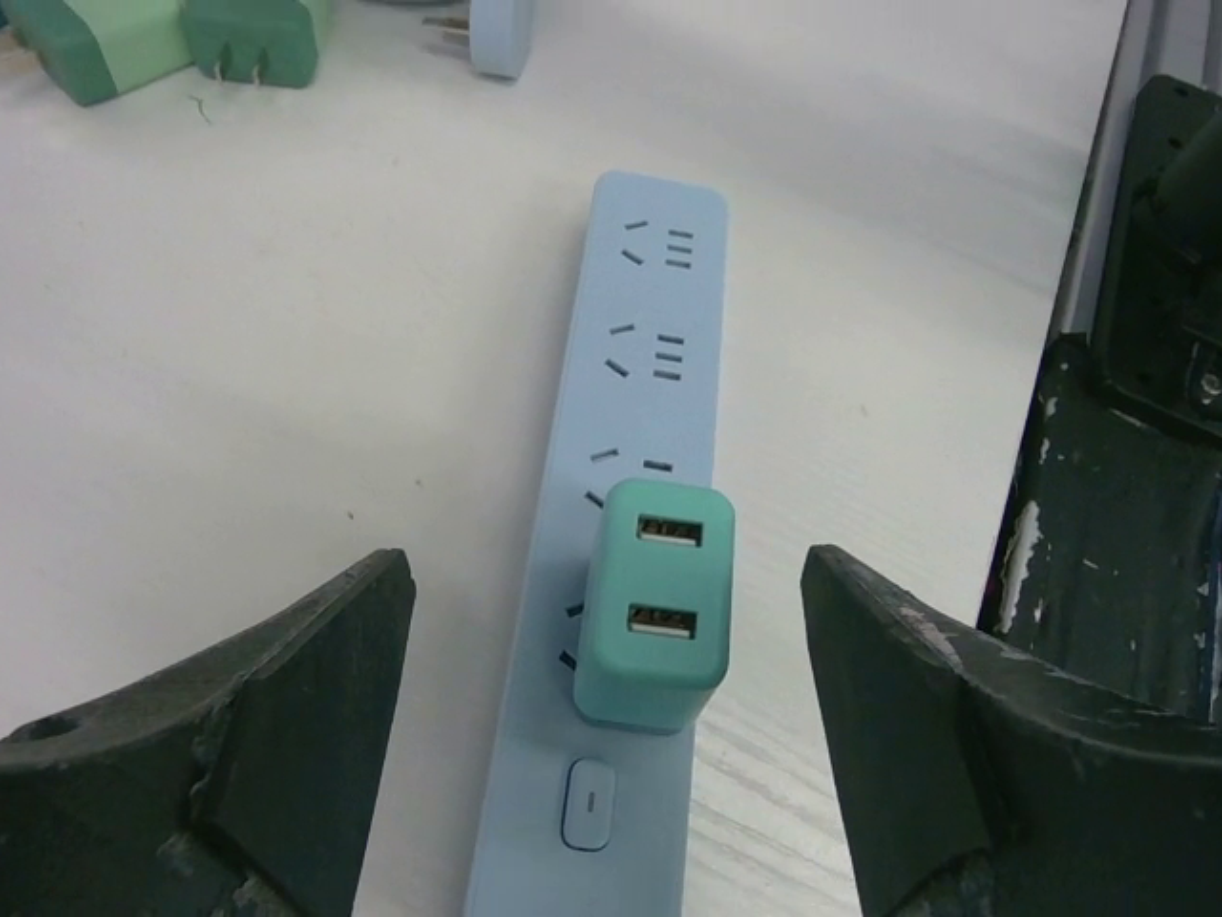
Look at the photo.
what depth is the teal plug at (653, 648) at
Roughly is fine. 14 cm
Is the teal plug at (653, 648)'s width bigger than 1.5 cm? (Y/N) Y
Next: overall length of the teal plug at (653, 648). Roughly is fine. 5 cm
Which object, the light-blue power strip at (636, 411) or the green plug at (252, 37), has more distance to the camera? the green plug
